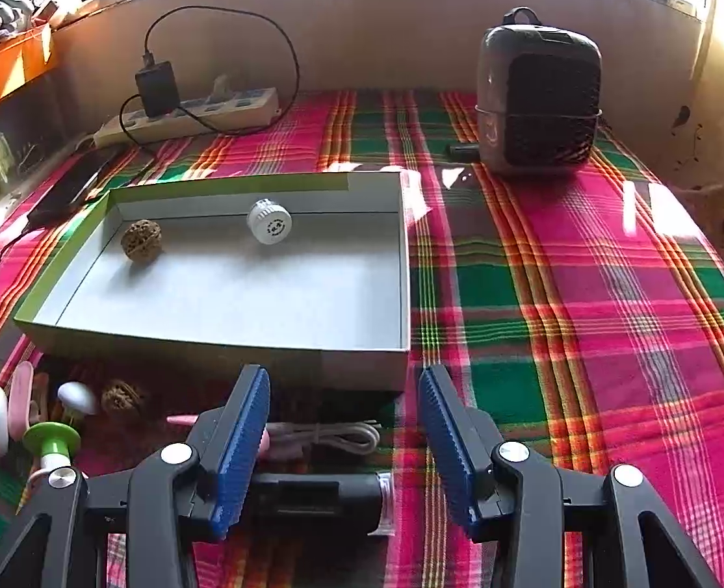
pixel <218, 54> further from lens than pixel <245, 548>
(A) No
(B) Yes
B
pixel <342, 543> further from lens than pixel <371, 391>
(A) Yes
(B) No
B
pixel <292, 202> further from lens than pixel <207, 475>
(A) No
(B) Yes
B
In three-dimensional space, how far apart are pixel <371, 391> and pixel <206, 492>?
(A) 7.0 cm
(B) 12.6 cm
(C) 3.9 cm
B
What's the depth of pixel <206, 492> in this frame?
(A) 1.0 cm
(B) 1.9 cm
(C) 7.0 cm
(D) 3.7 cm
C
